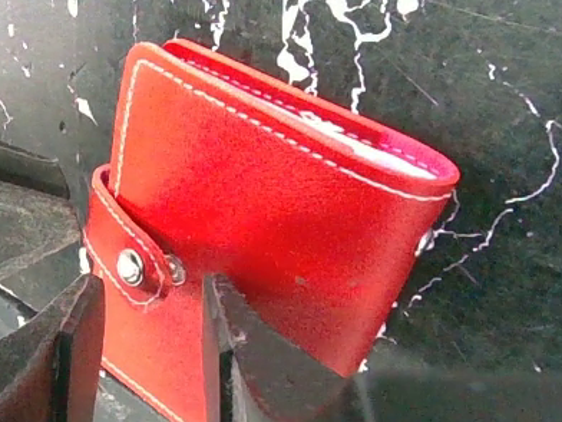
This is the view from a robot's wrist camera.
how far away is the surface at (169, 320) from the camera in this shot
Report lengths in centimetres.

16.4 cm

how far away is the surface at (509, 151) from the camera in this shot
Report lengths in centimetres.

12.5 cm

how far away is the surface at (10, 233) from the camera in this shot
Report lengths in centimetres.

15.0 cm

